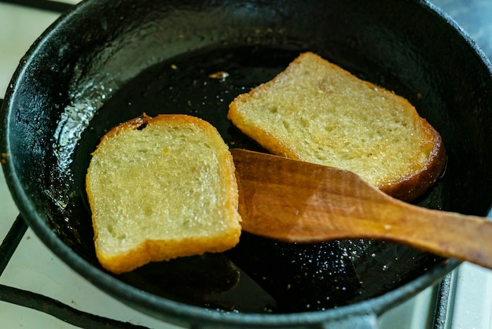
How far away does the wooden spoon head sit from the point where this was shot?
(A) 392 millimeters (B) 627 millimeters
Answer: (A)
How long is the toasted bread located at 343,127 in actual size?
(A) 56 millimeters (B) 120 millimeters (C) 26 millimeters
Answer: (B)
What is the depth value of the toasted bread located at 343,127?
(A) 448 millimeters (B) 872 millimeters
Answer: (A)
How far is the toasted bread located at 343,127 away from the wooden spoon head located at 300,199?
(A) 37 millimeters (B) 73 millimeters (C) 52 millimeters
Answer: (B)
